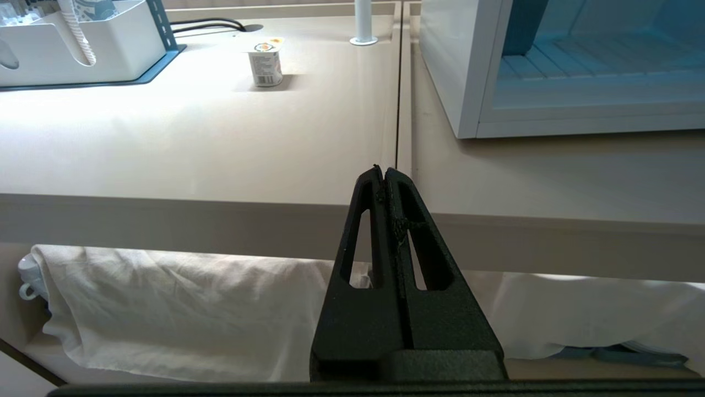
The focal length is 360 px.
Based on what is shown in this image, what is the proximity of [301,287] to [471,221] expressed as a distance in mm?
405

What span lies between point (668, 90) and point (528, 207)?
0.23 m

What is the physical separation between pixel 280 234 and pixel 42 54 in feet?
1.84

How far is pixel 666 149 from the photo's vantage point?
40.7cm

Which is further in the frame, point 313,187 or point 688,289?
point 688,289

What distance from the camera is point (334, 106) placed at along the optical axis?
523 mm

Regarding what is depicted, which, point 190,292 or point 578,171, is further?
point 190,292

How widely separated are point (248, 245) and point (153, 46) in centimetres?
49.7

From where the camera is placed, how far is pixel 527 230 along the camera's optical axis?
13.93 inches

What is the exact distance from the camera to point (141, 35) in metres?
0.65

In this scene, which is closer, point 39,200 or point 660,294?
point 39,200

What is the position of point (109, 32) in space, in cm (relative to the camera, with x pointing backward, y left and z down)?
(-58.2, 39.6, -27.3)

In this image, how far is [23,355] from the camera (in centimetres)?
80.7

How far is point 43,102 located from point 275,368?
0.62 meters

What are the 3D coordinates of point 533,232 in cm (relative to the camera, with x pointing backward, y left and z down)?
(-35.4, -17.8, 3.2)

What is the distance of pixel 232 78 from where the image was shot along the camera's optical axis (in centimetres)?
62.8

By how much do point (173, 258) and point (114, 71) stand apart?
0.36m

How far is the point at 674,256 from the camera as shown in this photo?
355mm

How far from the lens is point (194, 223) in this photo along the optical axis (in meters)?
0.41

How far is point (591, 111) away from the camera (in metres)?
0.40

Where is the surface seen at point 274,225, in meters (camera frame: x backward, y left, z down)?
(-0.398, 0.088, 0.028)
